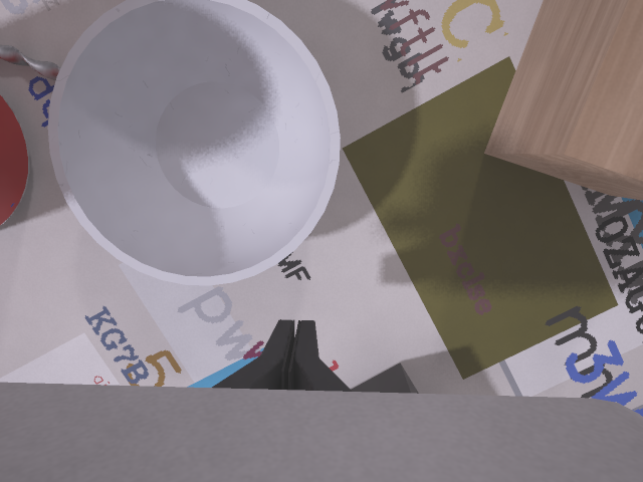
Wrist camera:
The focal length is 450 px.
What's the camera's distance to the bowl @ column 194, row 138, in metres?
0.167
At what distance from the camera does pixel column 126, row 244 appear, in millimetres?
148
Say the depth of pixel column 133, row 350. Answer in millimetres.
188
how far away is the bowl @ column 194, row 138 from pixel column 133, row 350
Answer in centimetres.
9.1
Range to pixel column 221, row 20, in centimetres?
14.0
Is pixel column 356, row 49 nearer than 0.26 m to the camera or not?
Yes
